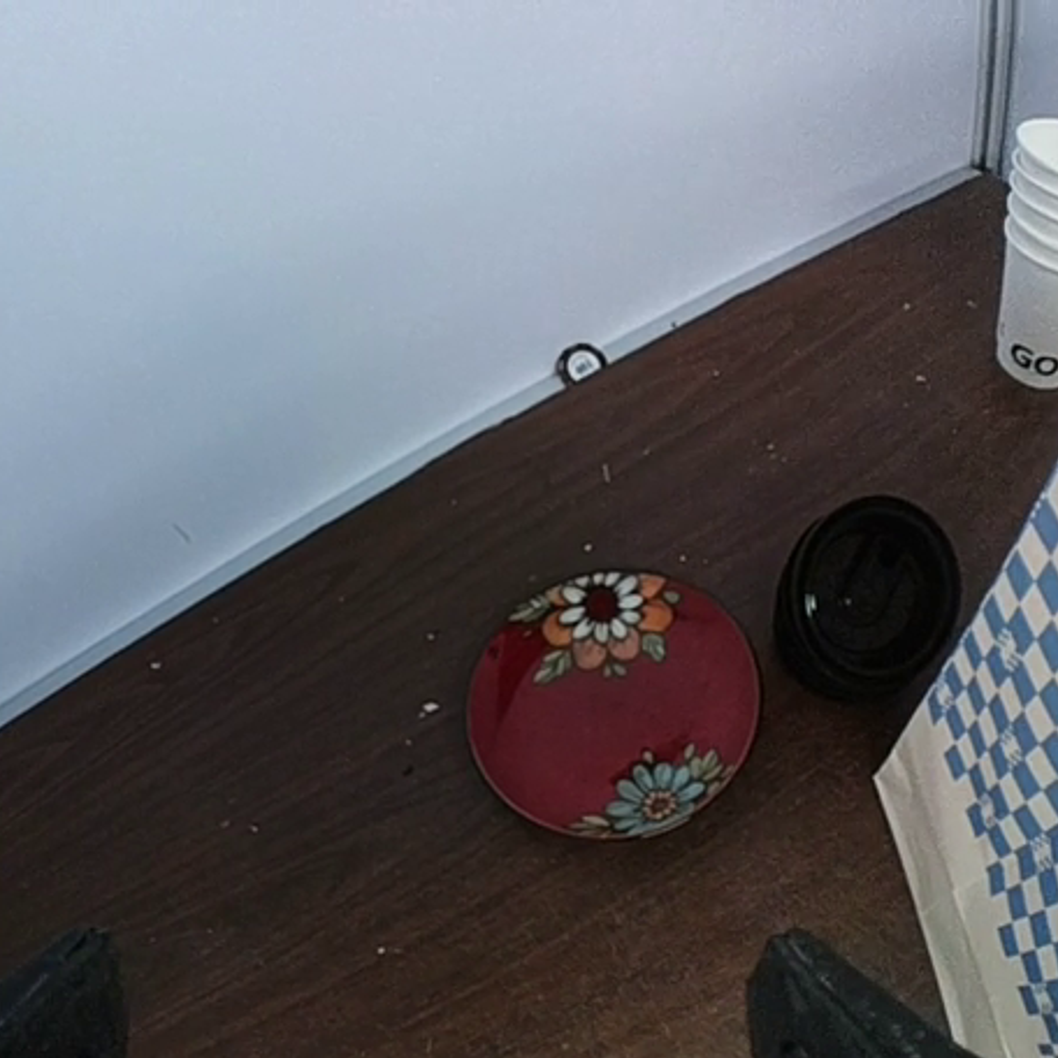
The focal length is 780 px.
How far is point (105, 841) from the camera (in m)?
0.462
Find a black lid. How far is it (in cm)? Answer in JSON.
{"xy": [871, 585], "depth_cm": 33.9}
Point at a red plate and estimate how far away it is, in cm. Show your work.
Location: (613, 706)
Edge pixels: (469, 706), (757, 706)
Span in pixels = 757 - 469 = 288 px
Physical span: about 15.4 cm
Distance from the camera = focal length * physical span / span in pixels = 780 * 15.4 / 288 = 41.7 cm
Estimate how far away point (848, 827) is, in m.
0.335
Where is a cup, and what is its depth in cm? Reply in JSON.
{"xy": [1056, 291], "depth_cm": 36.2}
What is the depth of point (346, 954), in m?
0.377
